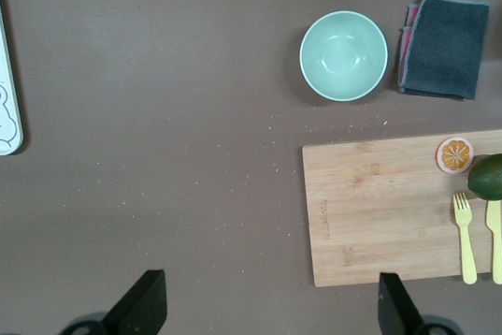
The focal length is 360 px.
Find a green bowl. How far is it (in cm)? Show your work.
Location: (344, 53)
Edges: (344, 11), (344, 100)
Apparent span = 100 - 11 = 89 px
Real span: about 12.1 cm
Depth = focal length * real span / apparent span = 360 * 12.1 / 89 = 48.9 cm
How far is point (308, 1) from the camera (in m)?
0.532
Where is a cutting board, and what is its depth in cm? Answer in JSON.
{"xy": [379, 195], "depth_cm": 56.8}
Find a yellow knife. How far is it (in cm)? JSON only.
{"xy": [494, 206], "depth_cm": 56.5}
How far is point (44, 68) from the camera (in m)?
0.553
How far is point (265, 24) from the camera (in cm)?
53.8
